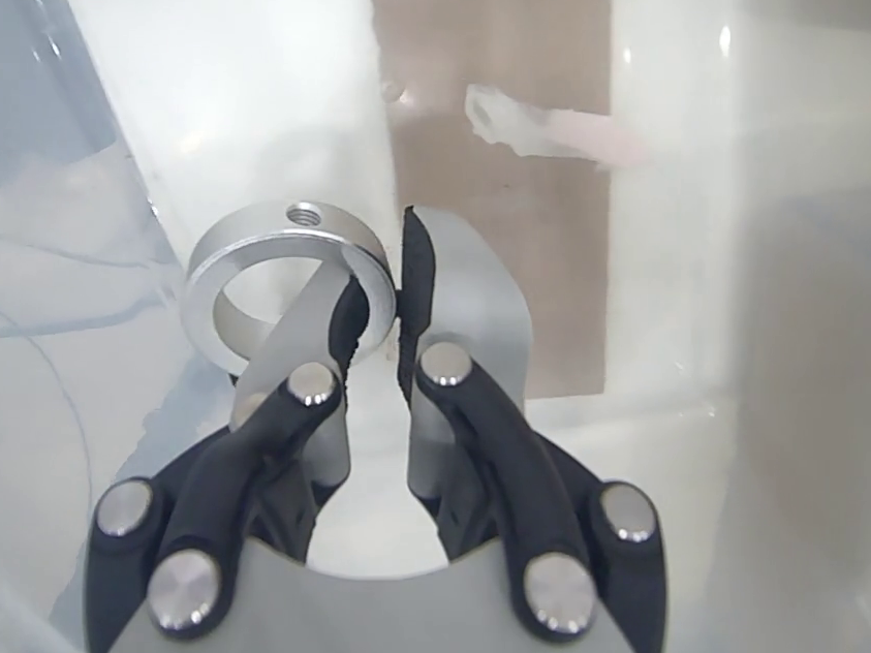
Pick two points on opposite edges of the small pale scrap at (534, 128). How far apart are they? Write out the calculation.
Actual span ≈ 5.0 cm
Edge pixels: (465, 111), (642, 155)
Span in the image = √((642 − 465)² + (155 − 111)²) = 182 px
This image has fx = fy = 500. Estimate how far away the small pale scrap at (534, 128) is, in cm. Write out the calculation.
Distance = focal length × actual span ÷ span in the image = 500 × 5.0 ÷ 182 = 13.7 cm
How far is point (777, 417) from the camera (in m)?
0.14
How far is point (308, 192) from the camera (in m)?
0.15
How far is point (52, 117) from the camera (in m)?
0.13
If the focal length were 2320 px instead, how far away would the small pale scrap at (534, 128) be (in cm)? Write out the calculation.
Distance = focal length × actual span ÷ span in the image = 2320 × 5.0 ÷ 182 = 63.7 cm
